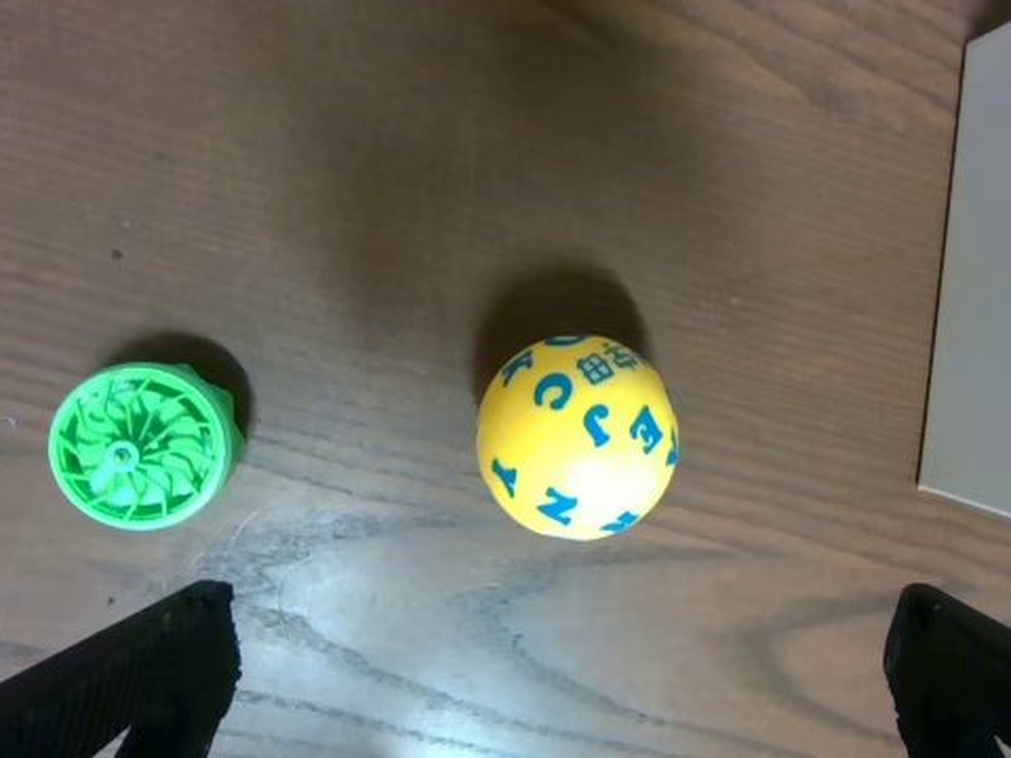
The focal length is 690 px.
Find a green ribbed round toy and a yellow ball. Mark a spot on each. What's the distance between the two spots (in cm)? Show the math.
Green ribbed round toy: pixel (148, 441), depth ≈ 20.5 cm
Yellow ball: pixel (578, 428), depth ≈ 19.5 cm
Offset across the image ≈ 12.9 cm
Depth offset = 20.5 - 19.5 = 1.0 cm
Total distance = sqrt(offset across the image^2 + depth offset^2) = sqrt(12.9^2 + 1.0^2) = 12.9 cm
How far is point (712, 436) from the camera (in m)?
0.27
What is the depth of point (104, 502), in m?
0.21
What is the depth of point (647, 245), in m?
0.26
